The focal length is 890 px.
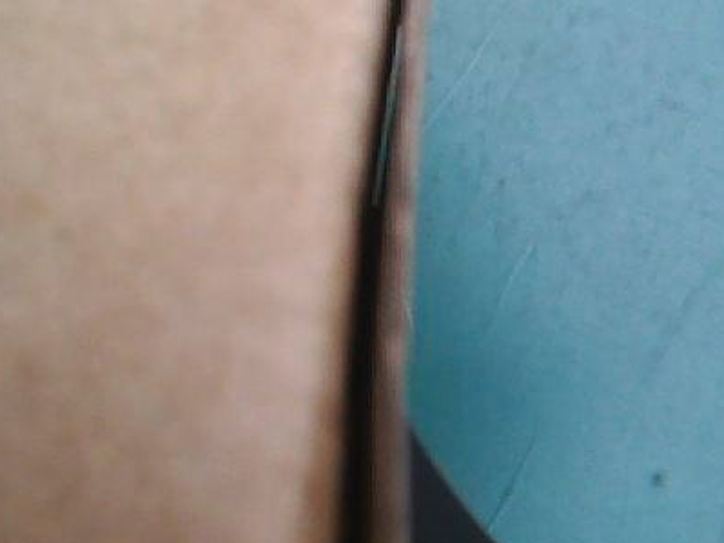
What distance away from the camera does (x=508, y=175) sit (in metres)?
0.235

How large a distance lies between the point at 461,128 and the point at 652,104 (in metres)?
0.048

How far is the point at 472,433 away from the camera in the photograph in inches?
9.33

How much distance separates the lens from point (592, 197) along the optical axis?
0.766 feet

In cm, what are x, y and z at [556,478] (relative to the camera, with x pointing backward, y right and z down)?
(-23.6, 5.0, 5.3)

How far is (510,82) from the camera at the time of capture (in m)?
0.234

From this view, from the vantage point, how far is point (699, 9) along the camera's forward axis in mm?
231

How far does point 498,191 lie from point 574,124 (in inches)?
1.02

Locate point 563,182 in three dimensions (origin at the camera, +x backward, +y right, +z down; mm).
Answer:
(-234, 52, -23)

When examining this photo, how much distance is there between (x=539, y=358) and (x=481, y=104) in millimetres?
68

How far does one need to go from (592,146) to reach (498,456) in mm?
84

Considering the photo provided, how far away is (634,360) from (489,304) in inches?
1.52

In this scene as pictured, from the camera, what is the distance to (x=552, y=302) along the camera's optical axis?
0.770 ft

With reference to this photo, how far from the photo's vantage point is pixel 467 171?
0.235 meters

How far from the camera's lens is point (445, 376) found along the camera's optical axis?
23.7 cm

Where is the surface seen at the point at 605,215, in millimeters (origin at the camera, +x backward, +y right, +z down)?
(-233, 62, -15)

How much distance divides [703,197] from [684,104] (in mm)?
24

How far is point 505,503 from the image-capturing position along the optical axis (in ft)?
0.776
